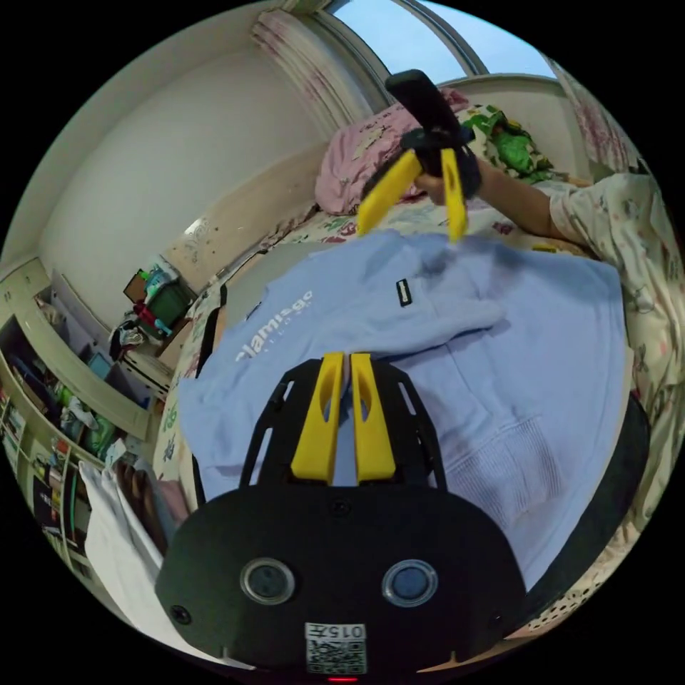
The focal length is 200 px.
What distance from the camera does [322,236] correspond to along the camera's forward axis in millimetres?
828

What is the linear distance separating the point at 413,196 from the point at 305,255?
52.4 centimetres

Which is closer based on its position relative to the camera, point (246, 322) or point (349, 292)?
point (349, 292)

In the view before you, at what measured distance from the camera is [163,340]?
1.47 meters

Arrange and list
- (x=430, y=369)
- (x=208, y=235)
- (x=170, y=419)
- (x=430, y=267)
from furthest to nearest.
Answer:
(x=208, y=235) → (x=170, y=419) → (x=430, y=267) → (x=430, y=369)

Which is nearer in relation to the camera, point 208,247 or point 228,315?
point 228,315

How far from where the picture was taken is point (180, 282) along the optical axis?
160.5 centimetres

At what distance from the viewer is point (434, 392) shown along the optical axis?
7.04 inches

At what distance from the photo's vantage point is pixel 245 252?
1.76 meters

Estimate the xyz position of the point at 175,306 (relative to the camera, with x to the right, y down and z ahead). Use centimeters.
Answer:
(-160.4, -41.0, 149.2)

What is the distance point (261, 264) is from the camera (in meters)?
1.09

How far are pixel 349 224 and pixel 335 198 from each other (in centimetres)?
38.7

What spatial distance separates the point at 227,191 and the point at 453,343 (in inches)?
93.00

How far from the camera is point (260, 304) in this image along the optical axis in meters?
0.58

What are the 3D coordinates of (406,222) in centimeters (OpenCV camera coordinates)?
(18.9, -38.7, 52.6)

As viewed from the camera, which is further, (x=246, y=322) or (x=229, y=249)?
(x=229, y=249)

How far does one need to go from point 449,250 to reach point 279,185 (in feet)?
7.04

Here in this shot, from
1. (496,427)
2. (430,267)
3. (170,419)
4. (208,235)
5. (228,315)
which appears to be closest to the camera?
(496,427)

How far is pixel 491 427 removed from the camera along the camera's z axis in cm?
13.4

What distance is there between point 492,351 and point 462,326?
0.04 metres

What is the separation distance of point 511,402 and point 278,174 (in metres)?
2.45

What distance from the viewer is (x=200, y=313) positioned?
125.2 cm

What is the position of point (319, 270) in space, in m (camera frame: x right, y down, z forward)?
(-0.068, -0.212, 0.517)
